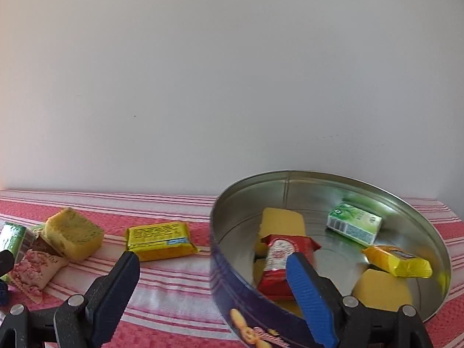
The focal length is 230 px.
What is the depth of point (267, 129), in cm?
34.4
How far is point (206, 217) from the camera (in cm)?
32.5
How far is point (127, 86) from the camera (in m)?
0.328
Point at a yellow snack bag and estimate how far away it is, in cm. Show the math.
Location: (165, 239)
Opposite edges: (126, 245), (190, 237)
Size in pixels = √((190 - 126)² + (245 - 237)²) = 64 px
Actual size ≈ 7.3 cm
Distance = focal length · actual size / size in pixels = 230 · 7.3 / 64 = 26.2 cm
